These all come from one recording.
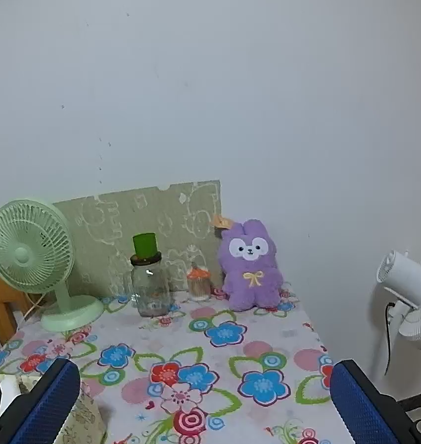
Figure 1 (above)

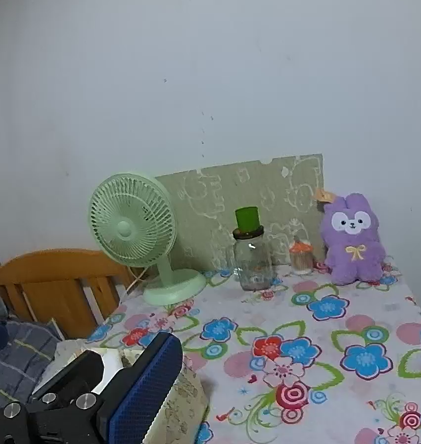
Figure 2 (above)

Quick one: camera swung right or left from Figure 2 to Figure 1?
right
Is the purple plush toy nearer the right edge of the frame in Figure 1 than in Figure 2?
no
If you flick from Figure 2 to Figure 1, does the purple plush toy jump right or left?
left
